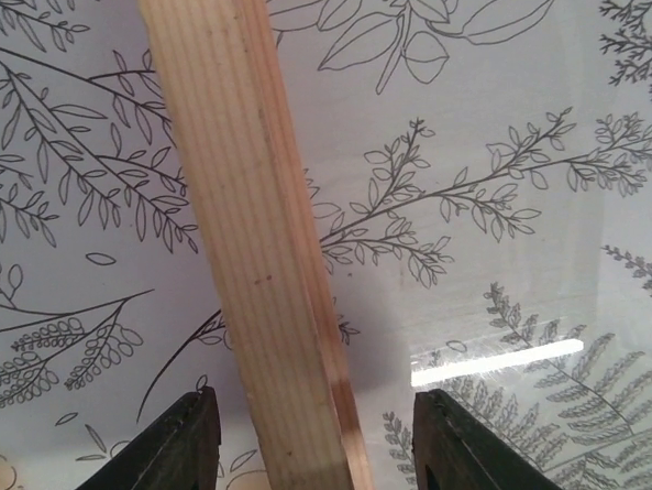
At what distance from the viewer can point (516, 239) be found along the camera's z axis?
0.107 m

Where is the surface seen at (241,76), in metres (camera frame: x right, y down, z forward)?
(-0.014, -0.027, 0.076)

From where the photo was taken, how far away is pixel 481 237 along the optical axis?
10.5cm

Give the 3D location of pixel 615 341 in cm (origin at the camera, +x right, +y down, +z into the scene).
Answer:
(6.9, 2.3, 11.6)

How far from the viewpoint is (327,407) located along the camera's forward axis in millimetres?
86

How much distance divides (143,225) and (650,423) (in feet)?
0.429

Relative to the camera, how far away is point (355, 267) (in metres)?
0.103

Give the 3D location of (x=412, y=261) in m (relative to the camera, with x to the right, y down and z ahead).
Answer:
(0.019, 0.004, 0.104)

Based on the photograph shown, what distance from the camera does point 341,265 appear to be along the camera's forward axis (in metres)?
0.102

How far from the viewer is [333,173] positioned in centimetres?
9.8

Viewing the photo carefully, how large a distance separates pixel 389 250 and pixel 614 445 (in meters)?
0.079

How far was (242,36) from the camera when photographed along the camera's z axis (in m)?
0.075

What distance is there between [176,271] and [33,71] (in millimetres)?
46

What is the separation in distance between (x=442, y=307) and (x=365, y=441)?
0.036m

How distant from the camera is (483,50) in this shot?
0.320 feet

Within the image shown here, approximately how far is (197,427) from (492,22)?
9.5cm

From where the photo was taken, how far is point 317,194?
9.8 cm

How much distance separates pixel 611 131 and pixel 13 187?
0.125 metres

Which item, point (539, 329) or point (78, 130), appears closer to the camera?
point (78, 130)

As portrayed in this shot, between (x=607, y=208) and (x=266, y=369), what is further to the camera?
(x=607, y=208)

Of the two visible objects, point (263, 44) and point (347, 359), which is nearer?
point (263, 44)
